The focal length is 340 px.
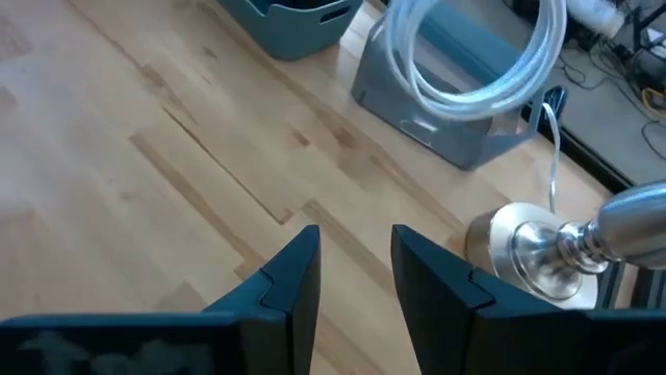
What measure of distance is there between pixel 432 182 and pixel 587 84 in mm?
2609

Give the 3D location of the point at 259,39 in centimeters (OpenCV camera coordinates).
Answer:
(-8.2, -16.6, 38.4)

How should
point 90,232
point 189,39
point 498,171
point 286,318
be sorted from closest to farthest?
point 286,318, point 90,232, point 189,39, point 498,171

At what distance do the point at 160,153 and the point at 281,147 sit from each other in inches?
4.44

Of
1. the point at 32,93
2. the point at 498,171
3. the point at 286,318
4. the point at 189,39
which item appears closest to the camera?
the point at 286,318

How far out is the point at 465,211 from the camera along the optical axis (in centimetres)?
37.7

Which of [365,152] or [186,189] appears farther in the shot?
[365,152]

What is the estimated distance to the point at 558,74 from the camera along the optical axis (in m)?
2.241

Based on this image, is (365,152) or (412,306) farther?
(365,152)

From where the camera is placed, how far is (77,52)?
33.1 cm

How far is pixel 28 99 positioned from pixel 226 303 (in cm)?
35.7

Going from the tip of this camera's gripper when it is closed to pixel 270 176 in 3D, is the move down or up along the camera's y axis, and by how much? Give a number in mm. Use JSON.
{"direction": "up", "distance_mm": 27}

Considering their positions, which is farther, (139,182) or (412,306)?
(139,182)

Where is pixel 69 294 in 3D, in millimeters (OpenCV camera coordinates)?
(-190, 79, 243)

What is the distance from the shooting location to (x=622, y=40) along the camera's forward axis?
261.9 cm

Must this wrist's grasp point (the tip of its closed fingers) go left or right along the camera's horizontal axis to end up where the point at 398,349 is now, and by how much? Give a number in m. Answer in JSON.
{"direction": "right", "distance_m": 0.046}

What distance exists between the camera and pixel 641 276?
1.306 feet

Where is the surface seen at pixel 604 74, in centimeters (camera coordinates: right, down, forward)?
(196.8, -79.8, 241.7)

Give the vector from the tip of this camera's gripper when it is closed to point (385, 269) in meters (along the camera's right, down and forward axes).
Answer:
(0.040, 0.061, 0.211)

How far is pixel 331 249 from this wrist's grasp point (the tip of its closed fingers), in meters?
0.209

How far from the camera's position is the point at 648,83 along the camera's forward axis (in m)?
2.545

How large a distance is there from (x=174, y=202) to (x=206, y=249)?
0.167 feet

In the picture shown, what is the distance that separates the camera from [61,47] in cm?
32.8

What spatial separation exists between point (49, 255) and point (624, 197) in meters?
0.437

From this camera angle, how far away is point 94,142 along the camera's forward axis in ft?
0.972

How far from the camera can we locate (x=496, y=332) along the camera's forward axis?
2.19 inches

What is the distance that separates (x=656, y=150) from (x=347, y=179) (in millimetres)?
2803
